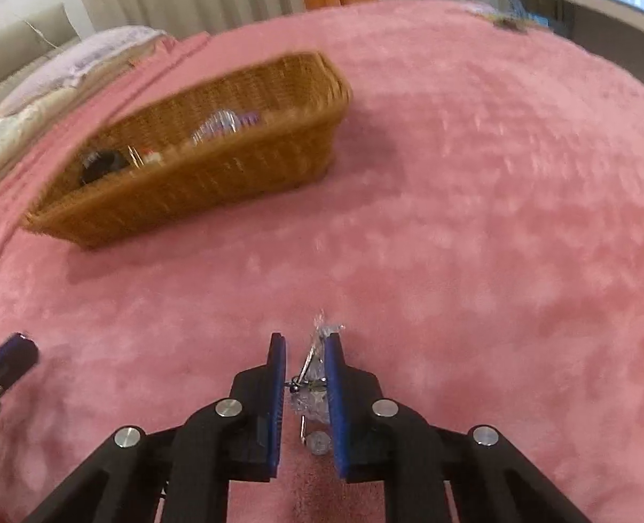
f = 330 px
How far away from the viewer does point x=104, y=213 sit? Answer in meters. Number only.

0.21

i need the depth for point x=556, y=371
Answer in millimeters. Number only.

113

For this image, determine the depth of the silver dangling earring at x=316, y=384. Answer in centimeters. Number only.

12

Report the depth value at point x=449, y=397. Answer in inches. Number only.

5

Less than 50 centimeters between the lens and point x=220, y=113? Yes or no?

yes

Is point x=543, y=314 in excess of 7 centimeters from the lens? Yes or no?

yes

